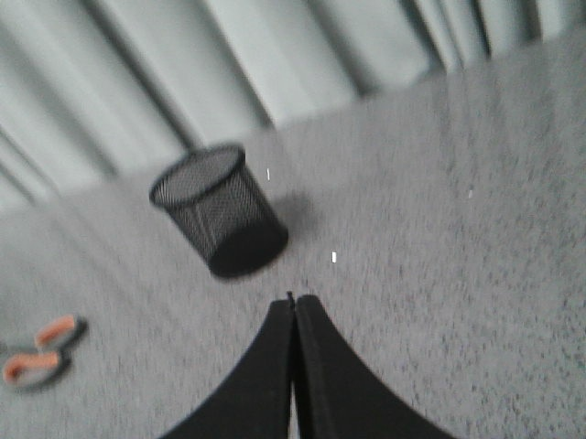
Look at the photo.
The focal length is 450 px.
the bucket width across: 7.3 cm.
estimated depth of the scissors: 42.5 cm.
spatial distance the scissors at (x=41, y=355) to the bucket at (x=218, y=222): 22.4 cm.
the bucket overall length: 12.5 cm.
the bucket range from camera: 36.5 cm.
